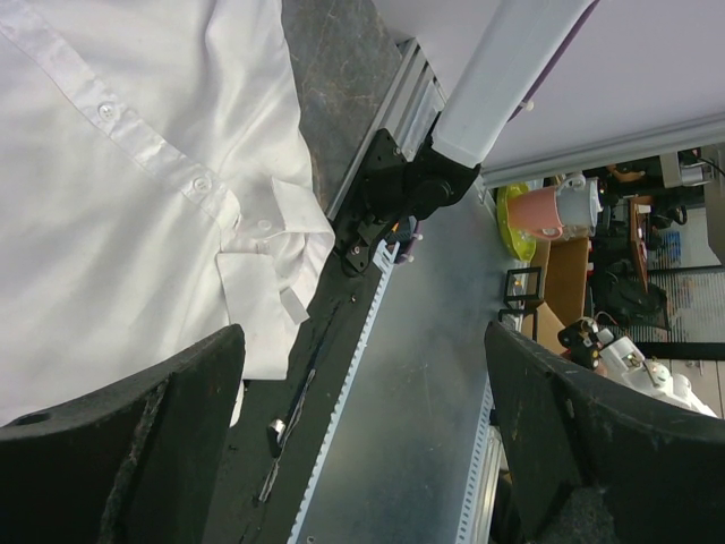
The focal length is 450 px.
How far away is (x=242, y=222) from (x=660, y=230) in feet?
14.48

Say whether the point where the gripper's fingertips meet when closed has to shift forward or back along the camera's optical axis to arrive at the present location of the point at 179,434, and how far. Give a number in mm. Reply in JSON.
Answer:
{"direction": "back", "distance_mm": 53}

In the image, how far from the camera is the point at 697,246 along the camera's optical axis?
3647mm

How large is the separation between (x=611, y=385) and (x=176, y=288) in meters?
0.30

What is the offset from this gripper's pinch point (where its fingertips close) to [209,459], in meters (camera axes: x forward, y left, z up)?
(-0.035, 0.040, -0.030)

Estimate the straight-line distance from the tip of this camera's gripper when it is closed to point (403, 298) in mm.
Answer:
453

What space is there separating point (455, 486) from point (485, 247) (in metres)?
0.42

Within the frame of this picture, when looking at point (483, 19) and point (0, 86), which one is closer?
point (0, 86)

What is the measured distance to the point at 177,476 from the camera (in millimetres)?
96

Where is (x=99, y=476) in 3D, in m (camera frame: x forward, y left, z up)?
(0.068, 0.042, -0.031)

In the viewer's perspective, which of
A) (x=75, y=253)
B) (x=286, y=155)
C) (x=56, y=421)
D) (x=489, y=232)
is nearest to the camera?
(x=56, y=421)

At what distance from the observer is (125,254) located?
0.995ft

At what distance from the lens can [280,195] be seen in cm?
38.8

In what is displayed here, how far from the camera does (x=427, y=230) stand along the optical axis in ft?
2.19

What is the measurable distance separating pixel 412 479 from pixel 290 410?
24.7cm

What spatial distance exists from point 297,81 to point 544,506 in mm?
467

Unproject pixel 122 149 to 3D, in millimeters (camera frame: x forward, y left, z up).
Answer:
(313, 175, 89)

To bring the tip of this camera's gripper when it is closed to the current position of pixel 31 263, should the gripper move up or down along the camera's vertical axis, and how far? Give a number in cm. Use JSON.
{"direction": "up", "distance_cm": 2.5}

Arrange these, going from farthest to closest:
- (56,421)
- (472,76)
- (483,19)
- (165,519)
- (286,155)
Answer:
(483,19), (286,155), (472,76), (165,519), (56,421)

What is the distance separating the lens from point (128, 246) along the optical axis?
12.00 inches

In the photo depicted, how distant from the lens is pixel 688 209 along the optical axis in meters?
3.80

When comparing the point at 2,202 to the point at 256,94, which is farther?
the point at 256,94

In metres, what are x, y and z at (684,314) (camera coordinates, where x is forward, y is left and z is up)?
(3.431, -2.471, -0.316)

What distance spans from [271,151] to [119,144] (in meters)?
0.13

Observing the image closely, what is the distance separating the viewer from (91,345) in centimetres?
28.4

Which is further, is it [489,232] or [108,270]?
[489,232]

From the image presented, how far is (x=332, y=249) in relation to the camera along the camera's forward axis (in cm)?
48.8
